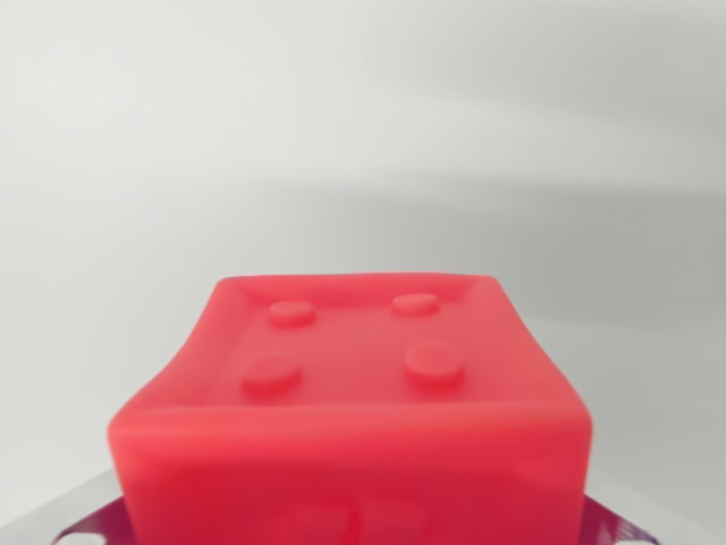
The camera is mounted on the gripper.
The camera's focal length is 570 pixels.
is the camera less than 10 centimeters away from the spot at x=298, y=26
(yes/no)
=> no
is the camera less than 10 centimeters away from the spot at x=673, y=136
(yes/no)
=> no
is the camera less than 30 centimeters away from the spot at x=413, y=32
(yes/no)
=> yes
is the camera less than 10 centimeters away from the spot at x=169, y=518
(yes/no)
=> yes
